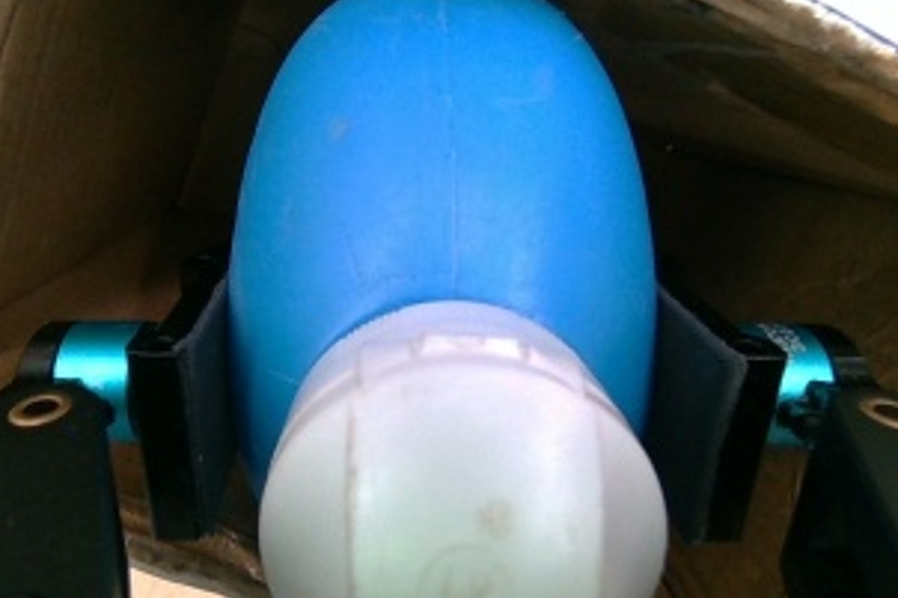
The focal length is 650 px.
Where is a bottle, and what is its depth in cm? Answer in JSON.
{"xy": [441, 266], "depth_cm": 7.4}
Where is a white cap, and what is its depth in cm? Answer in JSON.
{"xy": [462, 516], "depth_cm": 5.3}
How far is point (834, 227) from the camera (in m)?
0.140
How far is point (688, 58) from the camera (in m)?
0.098
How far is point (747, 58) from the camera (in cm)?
8.4
